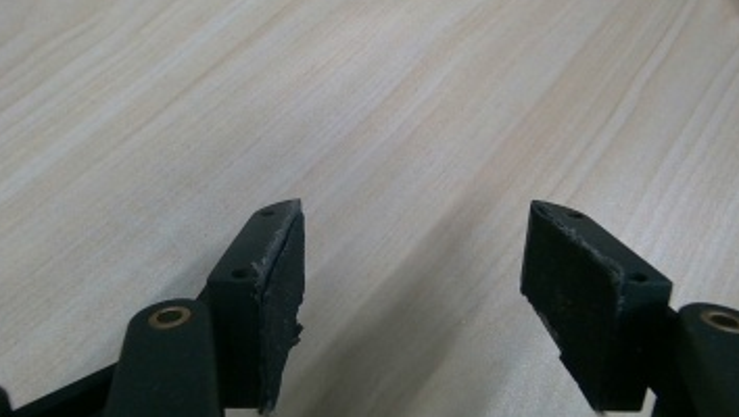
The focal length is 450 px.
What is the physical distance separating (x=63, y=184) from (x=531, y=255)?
12.5 cm

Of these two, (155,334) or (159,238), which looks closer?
(155,334)

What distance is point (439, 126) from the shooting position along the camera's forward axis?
0.146 meters

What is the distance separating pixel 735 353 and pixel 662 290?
0.012m

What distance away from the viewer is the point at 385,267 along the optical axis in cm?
12.8

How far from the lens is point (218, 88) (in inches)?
5.57

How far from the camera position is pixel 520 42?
0.163m

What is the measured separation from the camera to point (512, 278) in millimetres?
132

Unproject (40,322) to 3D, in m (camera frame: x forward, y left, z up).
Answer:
(0.113, 0.082, -0.029)

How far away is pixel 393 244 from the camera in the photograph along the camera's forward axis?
131 mm

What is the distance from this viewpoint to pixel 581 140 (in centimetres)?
15.1

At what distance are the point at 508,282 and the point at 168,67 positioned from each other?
123mm

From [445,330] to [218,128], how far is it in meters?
0.089

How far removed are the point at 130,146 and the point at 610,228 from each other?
0.148m

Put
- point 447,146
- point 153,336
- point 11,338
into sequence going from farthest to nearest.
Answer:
point 447,146 → point 11,338 → point 153,336

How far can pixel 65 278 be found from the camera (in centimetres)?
11.7

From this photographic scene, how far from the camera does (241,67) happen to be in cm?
14.5

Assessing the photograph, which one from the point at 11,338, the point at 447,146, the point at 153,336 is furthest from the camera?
the point at 447,146

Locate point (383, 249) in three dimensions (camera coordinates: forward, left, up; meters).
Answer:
(0.130, -0.004, -0.012)

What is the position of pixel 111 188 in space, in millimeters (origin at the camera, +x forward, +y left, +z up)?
(127, 72, 6)

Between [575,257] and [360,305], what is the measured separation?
0.061 meters

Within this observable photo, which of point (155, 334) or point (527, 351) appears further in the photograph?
point (527, 351)

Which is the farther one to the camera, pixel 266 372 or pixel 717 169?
pixel 717 169
